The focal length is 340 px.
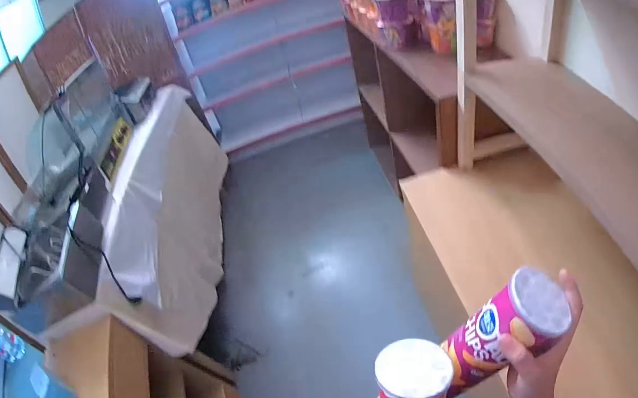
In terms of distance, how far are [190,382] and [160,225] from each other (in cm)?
63.0

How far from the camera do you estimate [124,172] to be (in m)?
1.258

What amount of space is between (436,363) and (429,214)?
2.150 ft

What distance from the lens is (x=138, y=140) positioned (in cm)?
142.6

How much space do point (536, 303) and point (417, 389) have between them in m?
0.127

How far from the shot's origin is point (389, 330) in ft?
4.346

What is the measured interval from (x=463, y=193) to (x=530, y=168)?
0.735 feet

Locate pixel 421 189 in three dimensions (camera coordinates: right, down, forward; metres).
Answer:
(0.298, -0.030, 0.973)

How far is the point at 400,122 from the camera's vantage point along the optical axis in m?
1.366

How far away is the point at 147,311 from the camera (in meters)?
1.017

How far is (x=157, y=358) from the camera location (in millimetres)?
971

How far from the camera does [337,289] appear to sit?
1529 mm

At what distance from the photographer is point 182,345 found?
111.2 cm

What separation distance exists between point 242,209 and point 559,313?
202.8cm

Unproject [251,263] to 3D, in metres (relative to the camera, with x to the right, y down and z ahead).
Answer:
(-0.378, 0.335, 1.821)

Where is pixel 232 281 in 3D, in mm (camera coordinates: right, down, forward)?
(-466, 409, 1716)

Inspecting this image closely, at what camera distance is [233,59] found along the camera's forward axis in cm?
221.3
